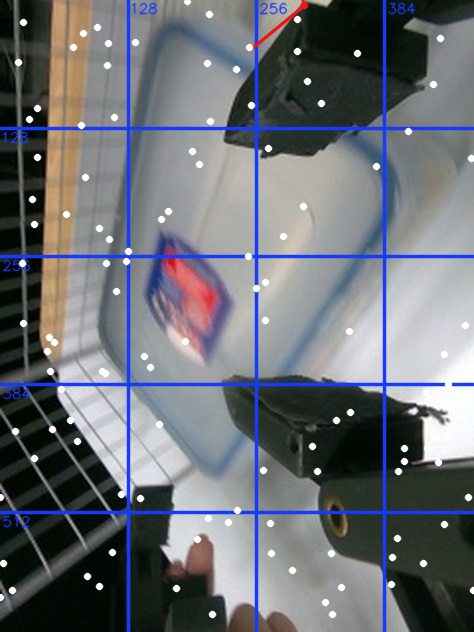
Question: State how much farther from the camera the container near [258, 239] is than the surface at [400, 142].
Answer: 0.057 m

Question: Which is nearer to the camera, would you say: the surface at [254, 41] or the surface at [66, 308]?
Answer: The surface at [254, 41]

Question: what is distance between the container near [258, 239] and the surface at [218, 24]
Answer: 0.114 m

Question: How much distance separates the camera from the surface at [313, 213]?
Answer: 0.217 m

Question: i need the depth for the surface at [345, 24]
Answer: 0.066 m

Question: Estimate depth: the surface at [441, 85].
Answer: 0.172 m

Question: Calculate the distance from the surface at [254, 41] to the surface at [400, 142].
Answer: 0.089 m

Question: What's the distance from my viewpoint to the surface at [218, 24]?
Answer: 0.220 m

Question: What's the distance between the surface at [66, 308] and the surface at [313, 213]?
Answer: 0.359 m

